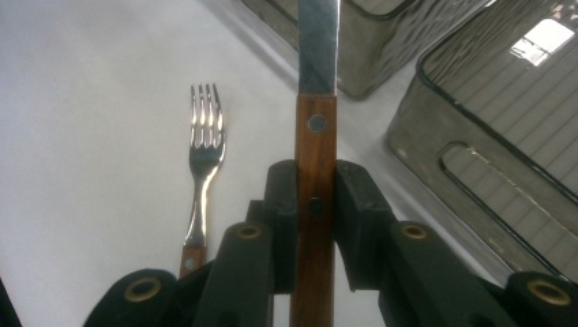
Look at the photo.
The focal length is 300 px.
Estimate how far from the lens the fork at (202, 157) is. 19.8 cm
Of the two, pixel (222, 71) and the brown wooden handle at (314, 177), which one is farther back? pixel (222, 71)
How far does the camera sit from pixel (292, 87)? 21.4 cm
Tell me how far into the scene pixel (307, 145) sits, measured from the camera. 8.3 cm
